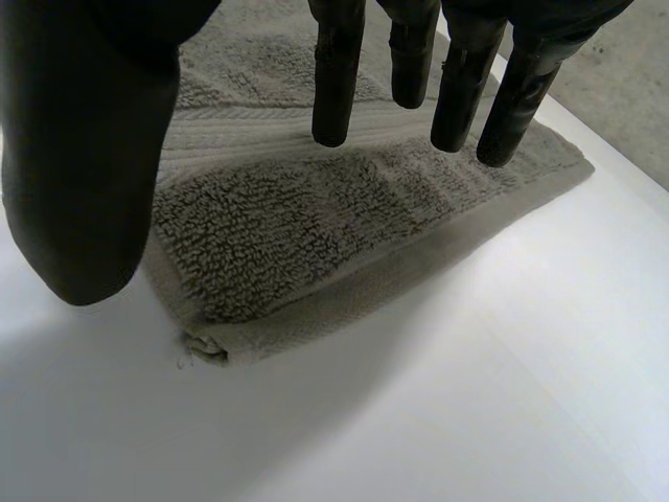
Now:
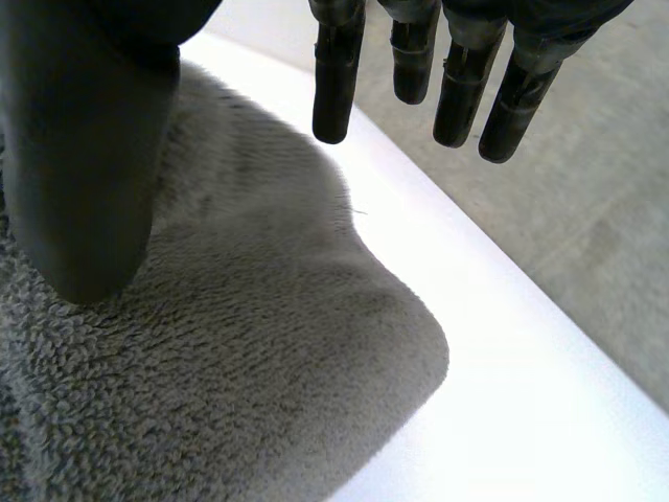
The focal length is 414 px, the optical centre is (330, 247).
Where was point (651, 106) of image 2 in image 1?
out of view
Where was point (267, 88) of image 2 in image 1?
out of view
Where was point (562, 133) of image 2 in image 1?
out of view
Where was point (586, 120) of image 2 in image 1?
out of view
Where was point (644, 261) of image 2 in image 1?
out of view
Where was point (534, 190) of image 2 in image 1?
out of view
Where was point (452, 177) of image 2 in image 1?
out of view
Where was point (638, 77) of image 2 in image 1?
out of view
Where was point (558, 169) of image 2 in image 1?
out of view
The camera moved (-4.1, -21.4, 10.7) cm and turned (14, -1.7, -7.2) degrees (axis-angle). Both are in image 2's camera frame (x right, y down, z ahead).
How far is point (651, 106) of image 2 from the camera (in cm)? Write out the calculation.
In image 1: out of view, so can't triangulate
Depth ≈ 49.9 cm
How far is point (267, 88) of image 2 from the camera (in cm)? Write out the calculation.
In image 1: out of view, so can't triangulate
Depth ≈ 58.7 cm
